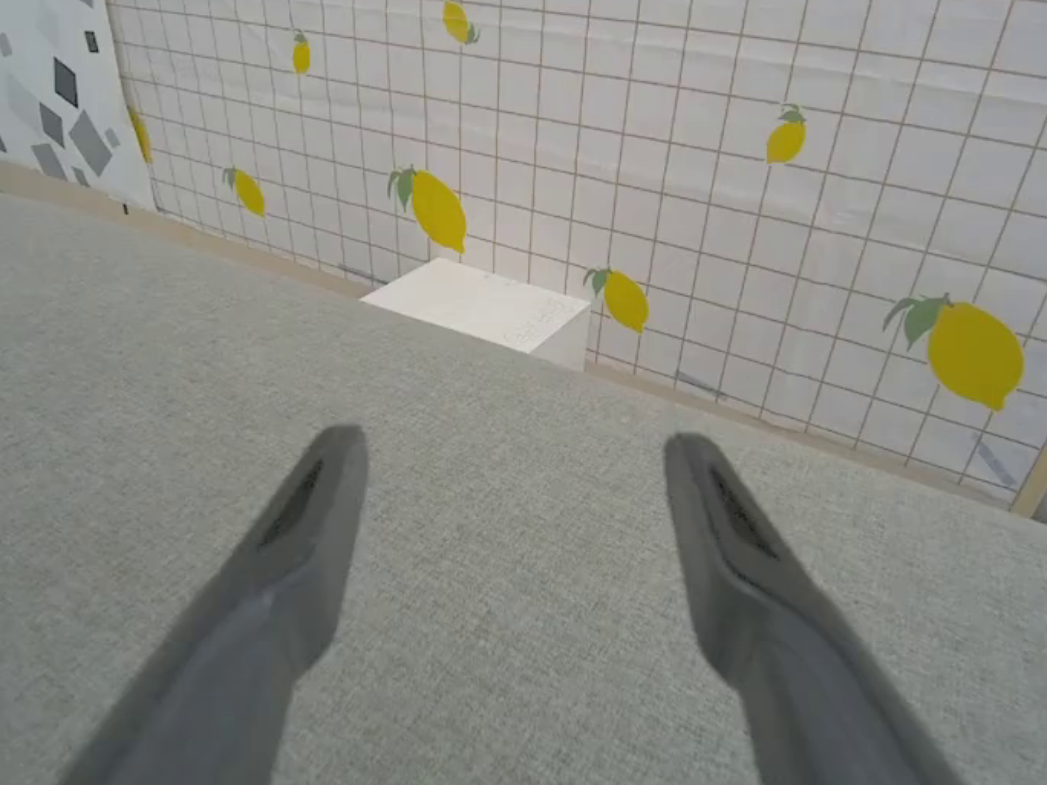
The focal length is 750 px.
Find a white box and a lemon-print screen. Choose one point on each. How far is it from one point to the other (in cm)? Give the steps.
White box: pixel (479, 305), depth ~ 85.0 cm
Lemon-print screen: pixel (735, 61), depth ~ 67.1 cm
Gap across the image ~ 30.6 cm
Depth gap = 85.0 - 67.1 = 17.9 cm
Straight-line distance = sqrt(gap across the image**2 + depth gap**2) = sqrt(30.6**2 + 17.9**2) = 35.5 cm
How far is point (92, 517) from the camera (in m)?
0.222
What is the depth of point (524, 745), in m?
0.167
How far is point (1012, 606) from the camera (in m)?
0.214
